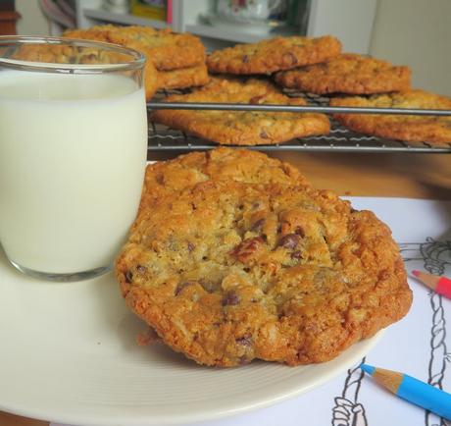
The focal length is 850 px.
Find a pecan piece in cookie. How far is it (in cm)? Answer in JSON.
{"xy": [249, 249], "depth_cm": 29.9}
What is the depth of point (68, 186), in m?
0.301
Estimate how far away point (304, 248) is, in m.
0.304
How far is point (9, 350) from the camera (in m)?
0.277
